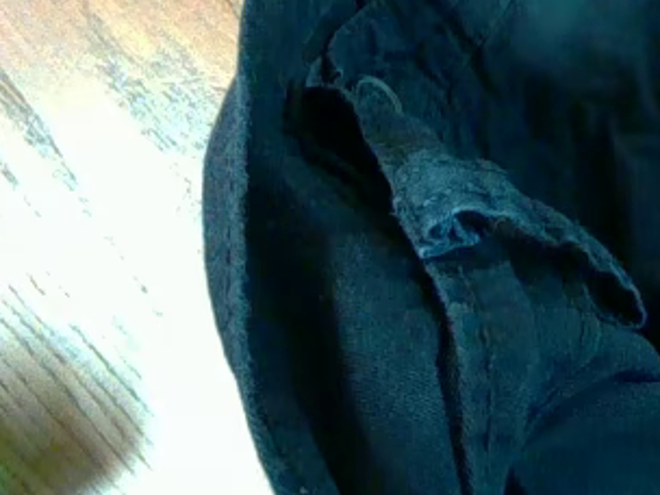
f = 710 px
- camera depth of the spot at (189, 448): 0.257 meters
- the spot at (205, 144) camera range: 0.241 meters
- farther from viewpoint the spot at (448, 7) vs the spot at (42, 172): the spot at (42, 172)
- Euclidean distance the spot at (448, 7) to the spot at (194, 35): 0.083 meters
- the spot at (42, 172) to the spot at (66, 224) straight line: 0.018 meters
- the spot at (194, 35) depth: 0.237 meters
